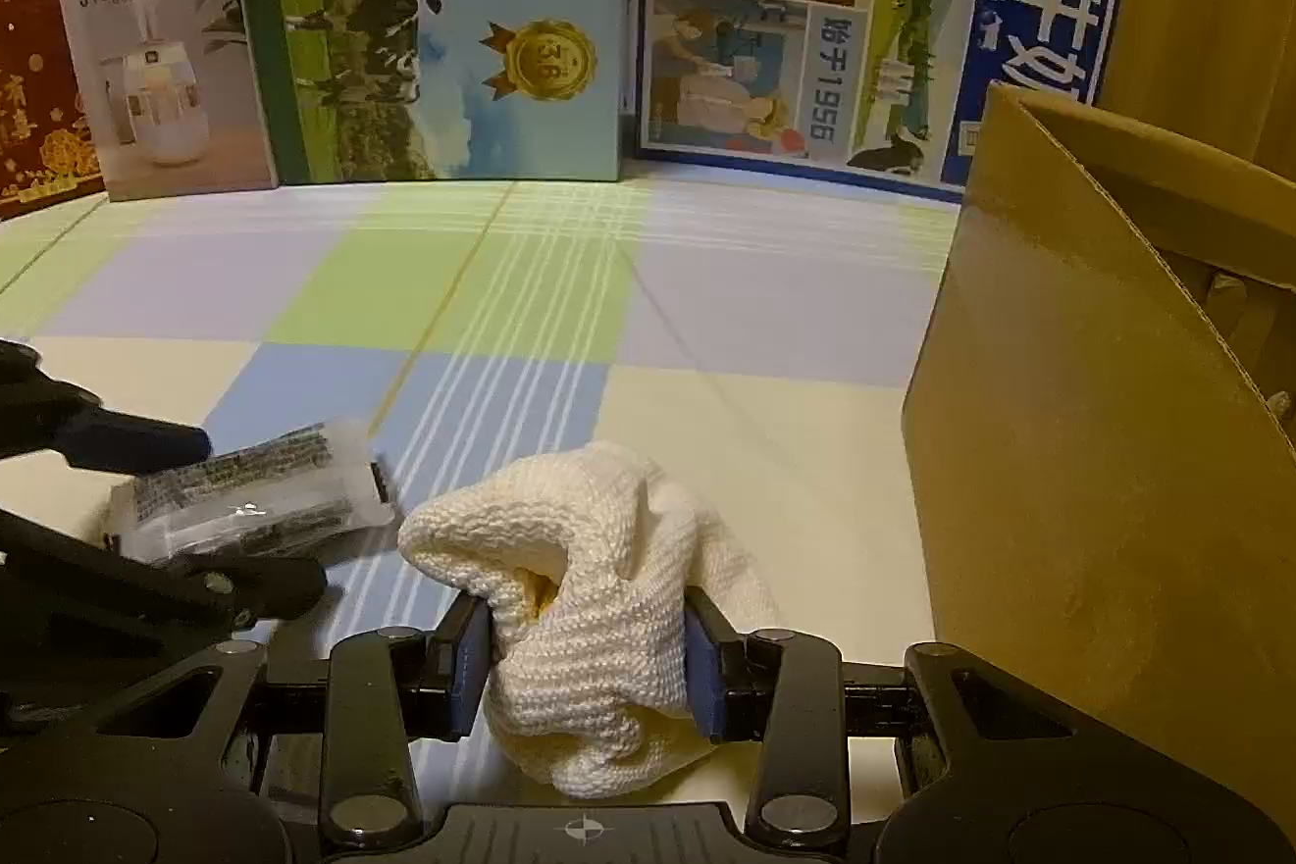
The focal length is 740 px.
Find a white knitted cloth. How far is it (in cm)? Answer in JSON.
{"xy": [582, 551], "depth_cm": 12.0}
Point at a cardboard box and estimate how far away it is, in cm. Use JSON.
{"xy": [1132, 537], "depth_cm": 9.3}
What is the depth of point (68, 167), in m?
0.40
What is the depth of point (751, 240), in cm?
34.9
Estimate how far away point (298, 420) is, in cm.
25.5
